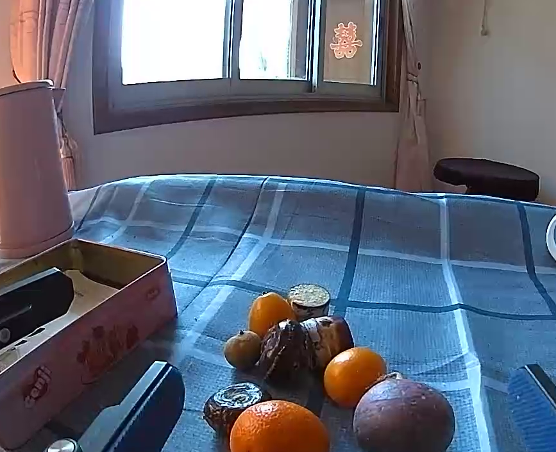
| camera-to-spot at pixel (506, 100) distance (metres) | 2.054 |
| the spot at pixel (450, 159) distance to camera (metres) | 2.087 |
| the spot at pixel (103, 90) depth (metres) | 1.154 |
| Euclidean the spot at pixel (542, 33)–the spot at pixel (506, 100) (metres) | 0.516 |
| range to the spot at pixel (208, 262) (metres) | 0.423 |
